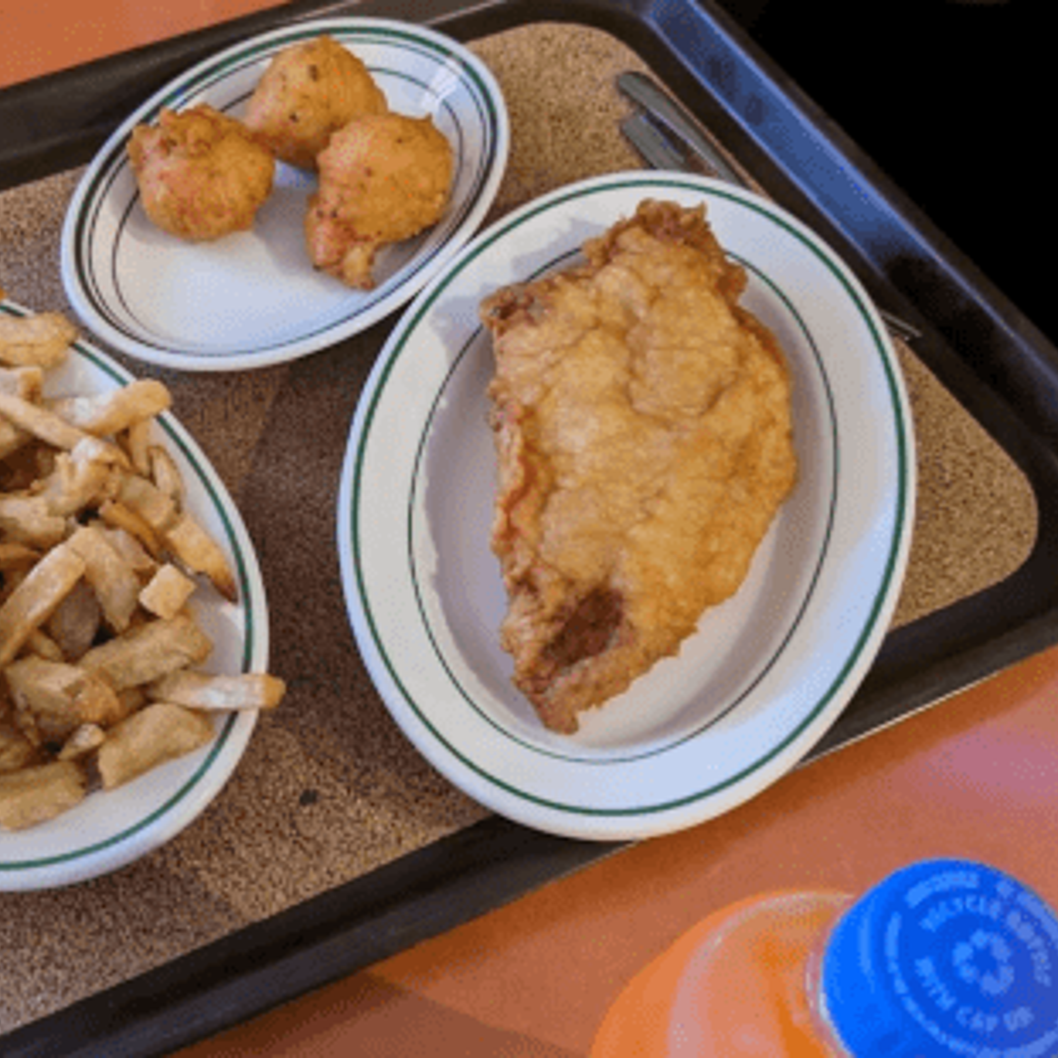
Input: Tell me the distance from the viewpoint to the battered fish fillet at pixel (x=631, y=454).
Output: around 523 mm
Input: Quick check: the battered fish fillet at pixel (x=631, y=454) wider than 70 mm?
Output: yes
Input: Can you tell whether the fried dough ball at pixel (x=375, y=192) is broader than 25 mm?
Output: yes
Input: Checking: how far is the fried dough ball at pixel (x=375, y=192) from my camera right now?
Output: around 592 mm
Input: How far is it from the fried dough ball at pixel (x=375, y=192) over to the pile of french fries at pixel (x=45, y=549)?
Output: around 184 mm
